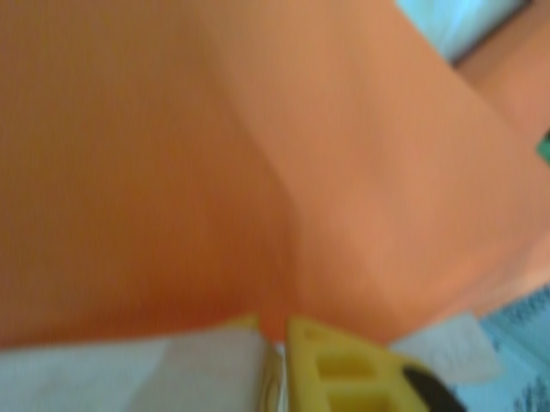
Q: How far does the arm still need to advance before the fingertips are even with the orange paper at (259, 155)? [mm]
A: About 11 mm
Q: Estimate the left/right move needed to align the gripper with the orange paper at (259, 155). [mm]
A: 3 mm to the left
